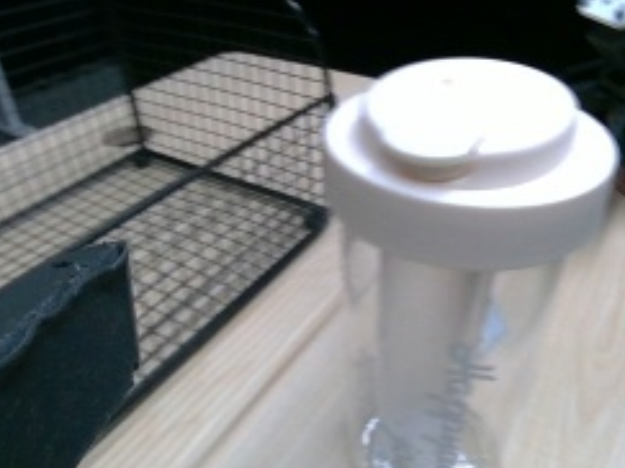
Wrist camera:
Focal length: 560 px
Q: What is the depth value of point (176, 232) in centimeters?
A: 41.1 cm.
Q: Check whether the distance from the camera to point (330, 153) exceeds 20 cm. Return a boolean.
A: False
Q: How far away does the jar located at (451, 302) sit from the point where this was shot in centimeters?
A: 15.2 cm.
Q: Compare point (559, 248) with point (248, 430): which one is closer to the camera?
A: Point (559, 248).
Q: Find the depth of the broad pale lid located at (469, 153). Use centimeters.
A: 13.0 cm.
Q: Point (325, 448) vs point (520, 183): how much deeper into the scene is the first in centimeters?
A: 12.9 cm.
